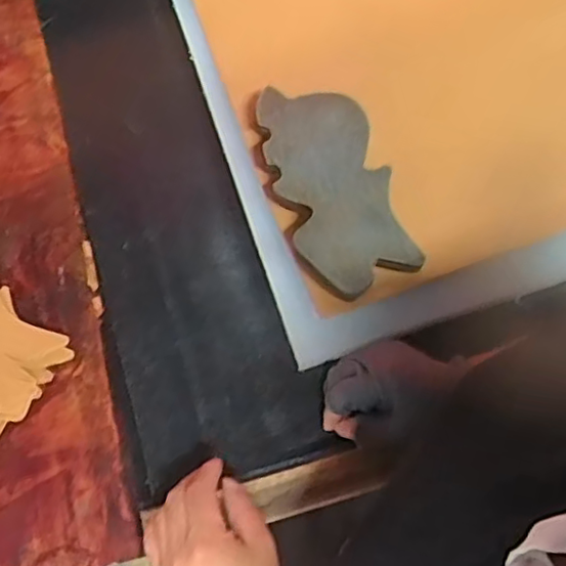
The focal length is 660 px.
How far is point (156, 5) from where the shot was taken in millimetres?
706

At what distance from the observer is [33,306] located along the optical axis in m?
0.607

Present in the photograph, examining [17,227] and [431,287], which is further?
[17,227]

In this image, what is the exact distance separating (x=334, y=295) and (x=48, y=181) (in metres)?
0.317

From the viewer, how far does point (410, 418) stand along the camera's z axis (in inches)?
19.89

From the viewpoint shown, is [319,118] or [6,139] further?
[6,139]

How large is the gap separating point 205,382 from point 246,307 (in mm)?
75

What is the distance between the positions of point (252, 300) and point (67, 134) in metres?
0.268

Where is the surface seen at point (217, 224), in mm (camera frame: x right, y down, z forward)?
(-62, -56, 622)

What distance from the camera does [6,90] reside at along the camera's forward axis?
2.267 feet

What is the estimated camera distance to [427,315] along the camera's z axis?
1.875 feet

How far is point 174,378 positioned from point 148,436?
5.3cm

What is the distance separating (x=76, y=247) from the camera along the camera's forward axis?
2.053 ft

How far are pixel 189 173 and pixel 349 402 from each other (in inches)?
10.93

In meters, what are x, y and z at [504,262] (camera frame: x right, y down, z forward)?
(0.192, -0.018, 0.573)

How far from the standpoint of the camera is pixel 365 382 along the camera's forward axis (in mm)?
511

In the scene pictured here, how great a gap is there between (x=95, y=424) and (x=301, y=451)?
17.9 centimetres

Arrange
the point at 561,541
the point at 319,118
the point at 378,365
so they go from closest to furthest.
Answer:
the point at 561,541 < the point at 378,365 < the point at 319,118

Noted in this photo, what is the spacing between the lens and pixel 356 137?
596 millimetres

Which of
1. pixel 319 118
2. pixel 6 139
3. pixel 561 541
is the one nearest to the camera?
pixel 561 541

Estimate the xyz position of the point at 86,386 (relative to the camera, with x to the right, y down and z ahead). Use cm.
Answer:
(-17.4, 9.1, 58.3)

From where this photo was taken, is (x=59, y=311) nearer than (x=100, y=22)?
Yes

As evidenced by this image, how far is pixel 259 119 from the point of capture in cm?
61.0
